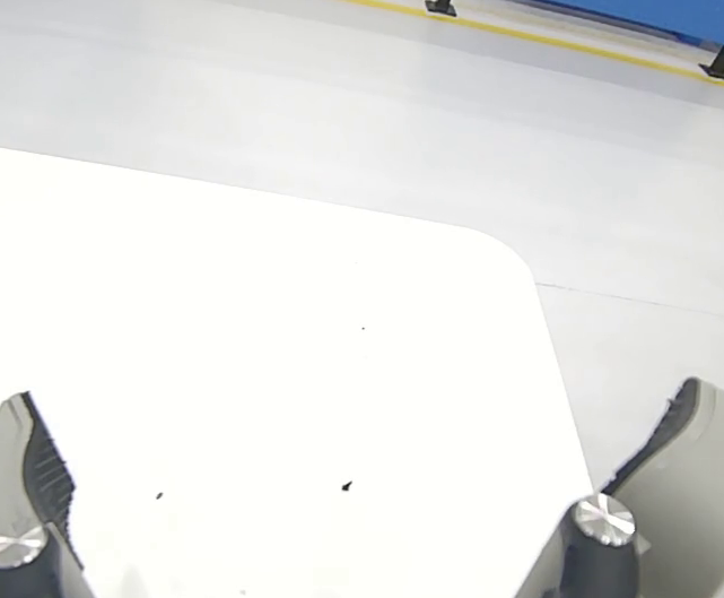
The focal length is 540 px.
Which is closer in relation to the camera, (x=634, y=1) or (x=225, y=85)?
(x=225, y=85)

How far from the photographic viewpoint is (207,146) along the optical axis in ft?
5.12

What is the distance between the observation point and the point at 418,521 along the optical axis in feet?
0.84

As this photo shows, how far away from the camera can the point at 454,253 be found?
41.9 centimetres

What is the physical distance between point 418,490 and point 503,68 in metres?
2.39

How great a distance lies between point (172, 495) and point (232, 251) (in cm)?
18.0

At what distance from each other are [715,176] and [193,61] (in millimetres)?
1923

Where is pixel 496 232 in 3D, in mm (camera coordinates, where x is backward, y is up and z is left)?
(-1564, 178, -354)

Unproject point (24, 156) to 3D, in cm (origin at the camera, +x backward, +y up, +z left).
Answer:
(-39.3, 10.5, 25.2)

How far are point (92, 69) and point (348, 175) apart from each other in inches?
35.88

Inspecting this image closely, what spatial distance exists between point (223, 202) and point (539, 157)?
1695 mm

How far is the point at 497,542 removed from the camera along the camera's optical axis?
0.845 feet

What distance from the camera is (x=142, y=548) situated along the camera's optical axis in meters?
0.22

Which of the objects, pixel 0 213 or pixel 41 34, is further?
pixel 41 34

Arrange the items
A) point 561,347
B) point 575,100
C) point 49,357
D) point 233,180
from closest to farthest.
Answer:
1. point 49,357
2. point 561,347
3. point 233,180
4. point 575,100

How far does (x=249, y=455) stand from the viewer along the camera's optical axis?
0.868 feet

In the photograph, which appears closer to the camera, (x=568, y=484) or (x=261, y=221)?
(x=568, y=484)

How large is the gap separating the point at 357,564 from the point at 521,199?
159.5cm

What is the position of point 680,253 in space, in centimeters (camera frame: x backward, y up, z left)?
(-169.6, 13.3, -94.5)

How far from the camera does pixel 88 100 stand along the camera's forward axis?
1.62 m

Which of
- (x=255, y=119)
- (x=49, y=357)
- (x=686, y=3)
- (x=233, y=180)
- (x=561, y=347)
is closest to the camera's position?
(x=49, y=357)

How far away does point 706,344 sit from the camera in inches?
57.03

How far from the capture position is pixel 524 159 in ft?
6.16
